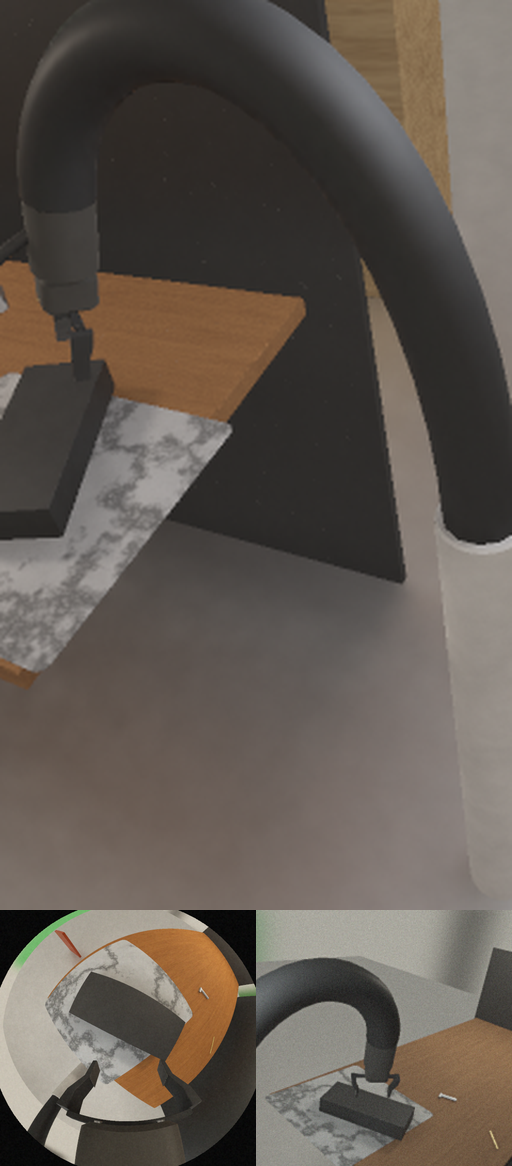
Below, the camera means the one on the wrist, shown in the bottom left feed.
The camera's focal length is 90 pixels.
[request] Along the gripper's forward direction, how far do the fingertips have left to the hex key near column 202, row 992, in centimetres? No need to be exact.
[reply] Approx. 17 cm.
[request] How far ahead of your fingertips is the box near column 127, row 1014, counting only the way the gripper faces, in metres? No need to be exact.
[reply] Approx. 0.09 m.
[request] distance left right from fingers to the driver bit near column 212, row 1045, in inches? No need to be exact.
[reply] 14 in to the right.
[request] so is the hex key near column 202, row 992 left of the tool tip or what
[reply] No.
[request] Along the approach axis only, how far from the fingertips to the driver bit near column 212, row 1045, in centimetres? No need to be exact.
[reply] Approx. 12 cm.
